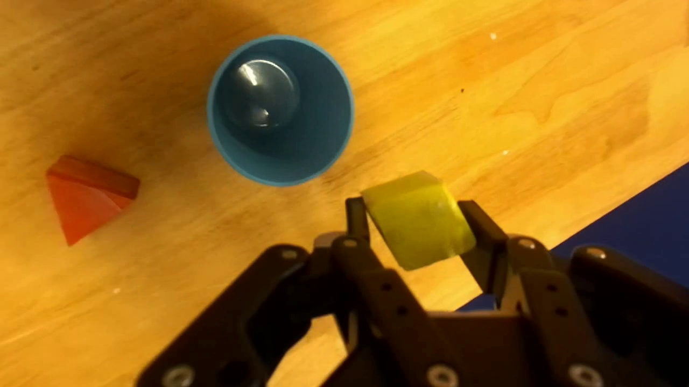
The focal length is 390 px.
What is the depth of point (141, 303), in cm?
28.5
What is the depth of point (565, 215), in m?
0.405
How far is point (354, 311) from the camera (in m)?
0.102
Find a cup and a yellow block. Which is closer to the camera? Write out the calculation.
Cup: pixel (326, 113), depth ≈ 23.8 cm
Yellow block: pixel (422, 222), depth ≈ 15.0 cm
Depths: 15.0 < 23.8
Closer: yellow block
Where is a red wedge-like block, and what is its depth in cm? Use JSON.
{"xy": [89, 199], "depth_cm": 22.5}
